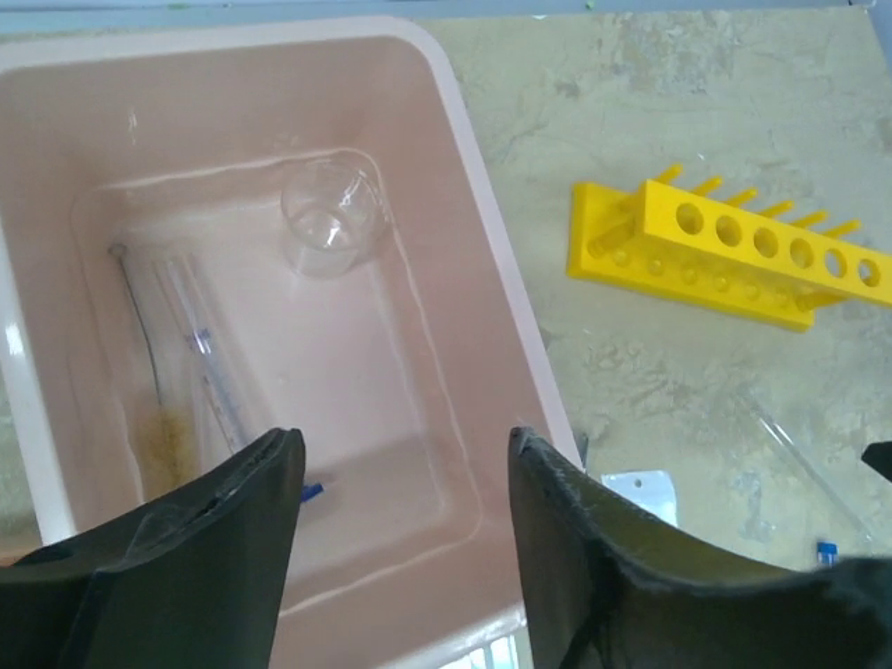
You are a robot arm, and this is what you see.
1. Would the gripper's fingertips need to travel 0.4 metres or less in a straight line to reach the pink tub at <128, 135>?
Yes.
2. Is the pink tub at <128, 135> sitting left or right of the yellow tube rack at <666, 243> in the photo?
Left.
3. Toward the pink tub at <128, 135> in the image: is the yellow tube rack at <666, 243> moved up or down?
Up.
